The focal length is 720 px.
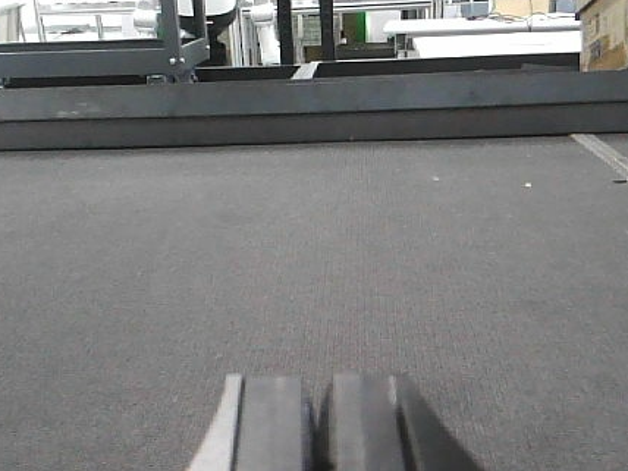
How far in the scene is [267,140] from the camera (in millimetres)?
943

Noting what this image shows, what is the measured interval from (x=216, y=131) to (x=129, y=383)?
0.569 m

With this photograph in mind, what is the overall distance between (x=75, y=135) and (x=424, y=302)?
0.633 m

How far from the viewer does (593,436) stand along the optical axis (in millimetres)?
358

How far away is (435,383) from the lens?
406 millimetres

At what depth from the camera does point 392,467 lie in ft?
0.289

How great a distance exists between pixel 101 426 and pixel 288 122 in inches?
23.87

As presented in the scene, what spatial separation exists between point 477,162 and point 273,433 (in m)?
0.753

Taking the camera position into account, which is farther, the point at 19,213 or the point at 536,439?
the point at 19,213

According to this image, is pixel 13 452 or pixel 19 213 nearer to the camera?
pixel 13 452

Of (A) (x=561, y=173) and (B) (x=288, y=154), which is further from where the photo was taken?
(B) (x=288, y=154)

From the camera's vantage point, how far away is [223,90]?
94.4 centimetres

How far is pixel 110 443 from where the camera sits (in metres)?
0.371

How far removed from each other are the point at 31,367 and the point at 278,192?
0.355 m

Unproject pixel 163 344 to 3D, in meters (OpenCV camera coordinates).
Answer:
(-0.096, 0.069, 0.464)

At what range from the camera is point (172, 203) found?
0.736m

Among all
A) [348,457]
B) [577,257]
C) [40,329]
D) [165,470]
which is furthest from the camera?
[577,257]

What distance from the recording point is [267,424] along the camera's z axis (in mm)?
97

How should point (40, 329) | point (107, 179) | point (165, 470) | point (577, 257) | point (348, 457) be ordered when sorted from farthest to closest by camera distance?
point (107, 179) > point (577, 257) > point (40, 329) > point (165, 470) > point (348, 457)

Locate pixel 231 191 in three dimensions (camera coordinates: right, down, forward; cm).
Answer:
(-8.7, -4.6, 76.2)

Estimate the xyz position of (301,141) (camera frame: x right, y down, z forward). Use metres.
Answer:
(-0.016, -0.122, 0.941)

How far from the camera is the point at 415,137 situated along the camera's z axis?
92.4 cm
